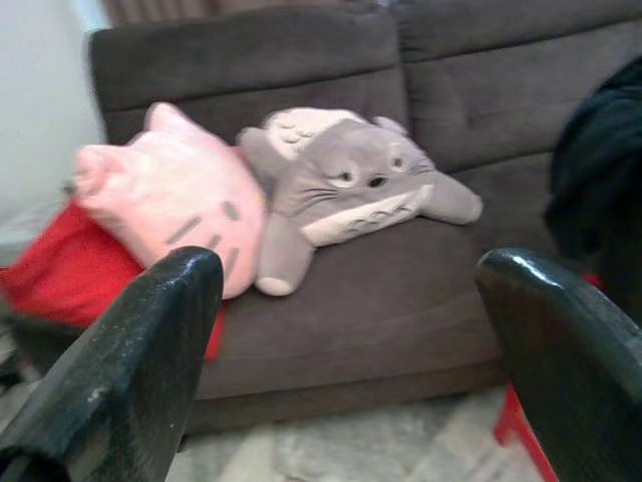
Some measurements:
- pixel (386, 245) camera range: 83.1 centimeters
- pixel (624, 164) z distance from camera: 40.8 centimeters
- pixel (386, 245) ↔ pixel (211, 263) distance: 75.1 centimeters
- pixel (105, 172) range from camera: 62.0 centimeters
